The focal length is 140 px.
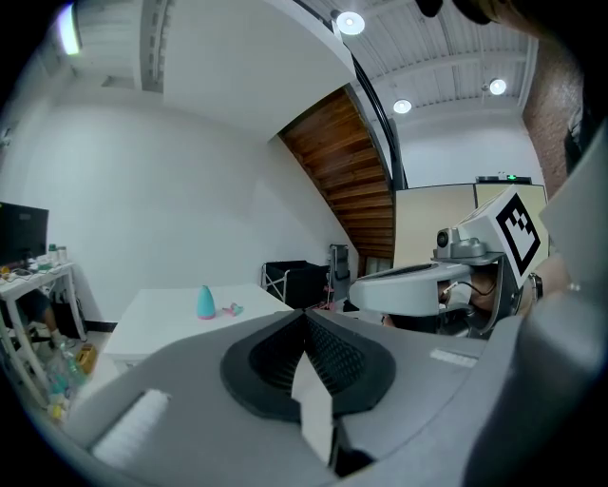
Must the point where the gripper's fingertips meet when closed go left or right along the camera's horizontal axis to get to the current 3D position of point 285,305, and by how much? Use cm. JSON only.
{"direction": "left", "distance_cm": 11.3}

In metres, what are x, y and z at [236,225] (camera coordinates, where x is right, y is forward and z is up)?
(-0.816, 1.619, 0.170)

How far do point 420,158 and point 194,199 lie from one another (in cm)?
370.5

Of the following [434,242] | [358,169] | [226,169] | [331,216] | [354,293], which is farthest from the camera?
[331,216]

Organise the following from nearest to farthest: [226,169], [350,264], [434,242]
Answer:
1. [434,242]
2. [226,169]
3. [350,264]

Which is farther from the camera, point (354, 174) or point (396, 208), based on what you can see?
point (354, 174)

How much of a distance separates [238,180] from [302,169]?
1.135 m

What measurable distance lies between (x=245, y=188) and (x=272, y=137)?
0.822m

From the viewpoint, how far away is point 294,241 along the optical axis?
225.4cm

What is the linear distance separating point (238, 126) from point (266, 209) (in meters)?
1.171

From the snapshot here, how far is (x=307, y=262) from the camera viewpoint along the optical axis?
2.339m

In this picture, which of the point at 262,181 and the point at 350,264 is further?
the point at 350,264

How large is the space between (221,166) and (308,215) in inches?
58.92

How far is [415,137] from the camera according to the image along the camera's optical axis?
79.81 inches

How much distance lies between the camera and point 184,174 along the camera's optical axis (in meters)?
1.174

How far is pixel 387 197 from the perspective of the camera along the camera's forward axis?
6.907 ft

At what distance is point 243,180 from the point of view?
1.636 m

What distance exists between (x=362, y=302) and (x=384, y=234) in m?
3.178

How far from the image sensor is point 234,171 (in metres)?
1.542

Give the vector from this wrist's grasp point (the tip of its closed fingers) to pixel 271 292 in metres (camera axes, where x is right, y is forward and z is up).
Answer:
(-0.419, 1.593, -0.601)

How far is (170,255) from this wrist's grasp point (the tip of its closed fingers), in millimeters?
1716

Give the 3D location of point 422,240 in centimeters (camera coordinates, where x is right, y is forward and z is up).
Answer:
(130.2, 132.2, -0.2)

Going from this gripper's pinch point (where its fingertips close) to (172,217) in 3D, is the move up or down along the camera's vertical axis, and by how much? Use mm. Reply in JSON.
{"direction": "up", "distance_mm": 283}

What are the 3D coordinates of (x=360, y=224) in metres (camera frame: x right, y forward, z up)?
(1.198, 2.924, 0.342)

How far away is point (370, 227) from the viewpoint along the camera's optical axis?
2.860m

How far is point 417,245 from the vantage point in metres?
1.359
